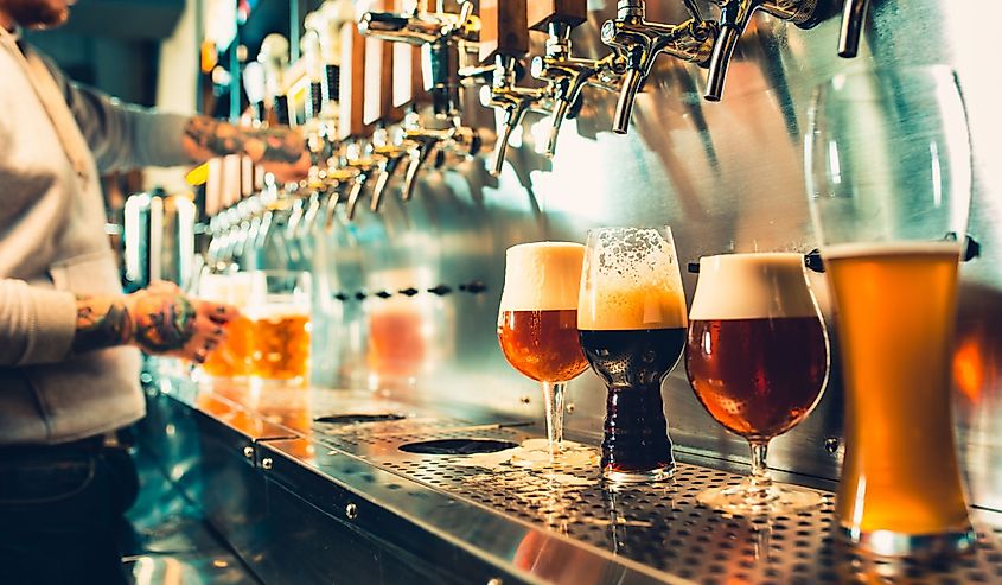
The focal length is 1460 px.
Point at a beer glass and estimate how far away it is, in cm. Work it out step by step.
Position in the image: (893, 298)
Edge pixels: (886, 74), (907, 554)
Apparent span = sqrt((907 - 886)^2 + (554 - 74)^2) = 480 px
Actual span ≈ 22.5 cm
Depth = focal length * actual span / apparent span = 1460 * 22.5 / 480 = 68.4 cm
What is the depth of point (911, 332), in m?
0.682
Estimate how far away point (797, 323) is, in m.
0.768
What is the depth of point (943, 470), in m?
0.682
